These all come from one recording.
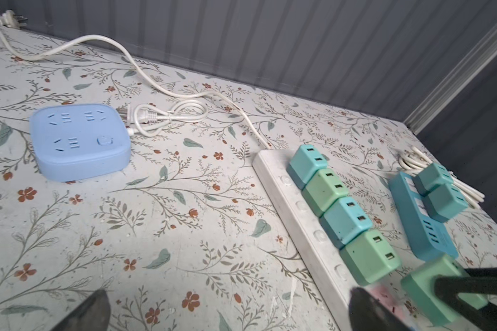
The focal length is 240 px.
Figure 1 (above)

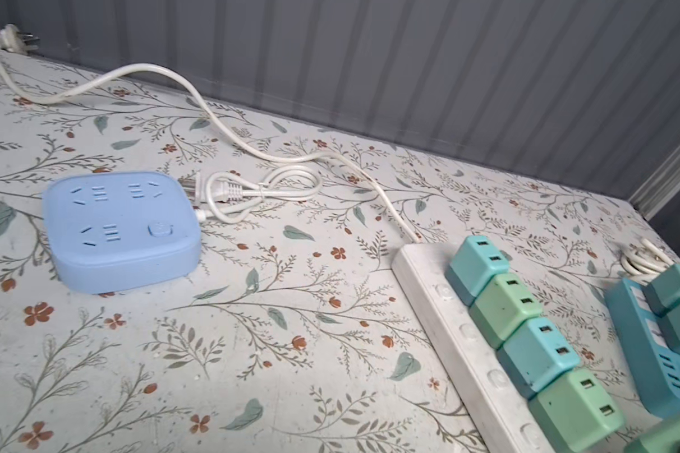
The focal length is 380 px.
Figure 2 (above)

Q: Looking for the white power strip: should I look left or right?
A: right
